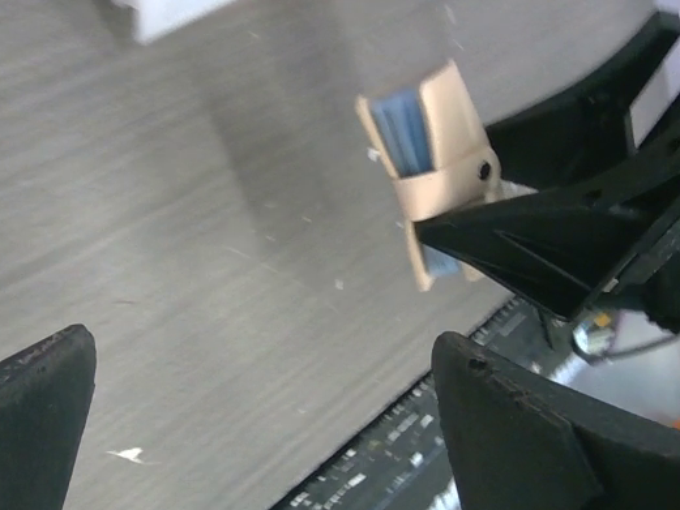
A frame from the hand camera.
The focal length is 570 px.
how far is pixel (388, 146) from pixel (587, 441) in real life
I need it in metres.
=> 0.206 metres
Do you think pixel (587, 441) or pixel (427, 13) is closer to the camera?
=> pixel (587, 441)
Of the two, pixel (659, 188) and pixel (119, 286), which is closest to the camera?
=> pixel (659, 188)
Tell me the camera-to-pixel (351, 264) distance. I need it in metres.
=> 0.439 metres
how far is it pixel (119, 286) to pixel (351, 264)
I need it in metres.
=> 0.182 metres
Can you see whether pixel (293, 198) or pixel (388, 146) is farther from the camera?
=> pixel (293, 198)
